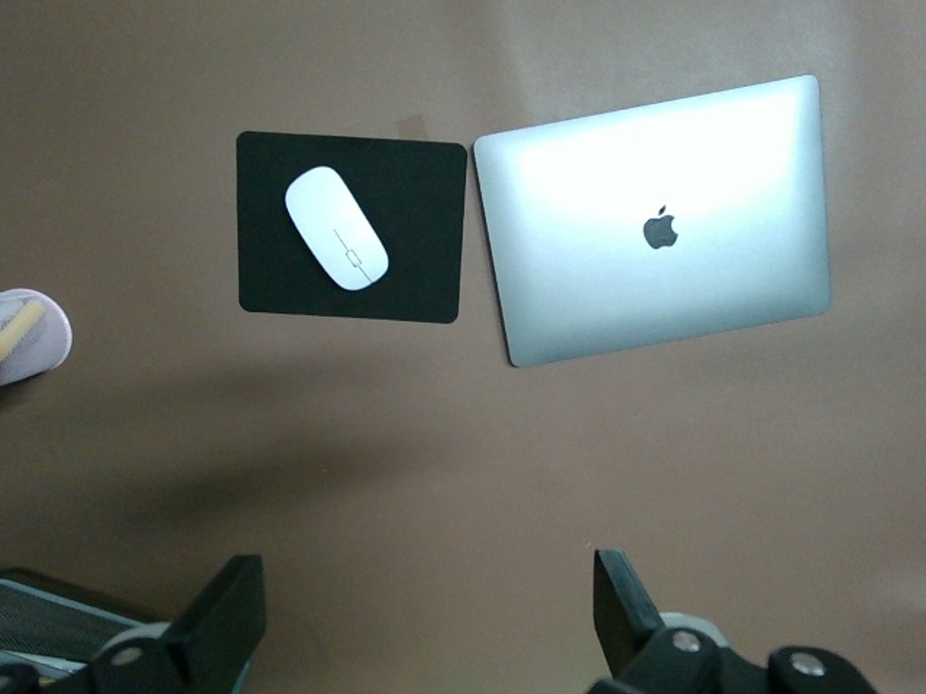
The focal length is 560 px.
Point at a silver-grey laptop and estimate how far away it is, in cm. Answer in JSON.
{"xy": [657, 223], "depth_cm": 50.3}
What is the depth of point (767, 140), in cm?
48.9
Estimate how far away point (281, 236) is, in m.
0.511
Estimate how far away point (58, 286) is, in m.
0.523
